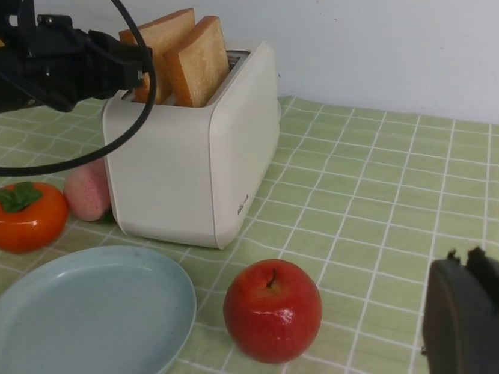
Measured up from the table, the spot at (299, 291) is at 6.7 cm.
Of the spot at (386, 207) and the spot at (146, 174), the spot at (386, 207) is lower.
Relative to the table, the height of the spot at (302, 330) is 4.7 cm.
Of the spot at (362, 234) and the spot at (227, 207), the spot at (227, 207) is higher.
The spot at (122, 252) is 1.6 cm above the table.
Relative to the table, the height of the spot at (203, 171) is 11.5 cm.
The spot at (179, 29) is 20.6 cm above the table.
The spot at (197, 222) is 5.5 cm above the table.
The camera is 38.3 cm above the table.
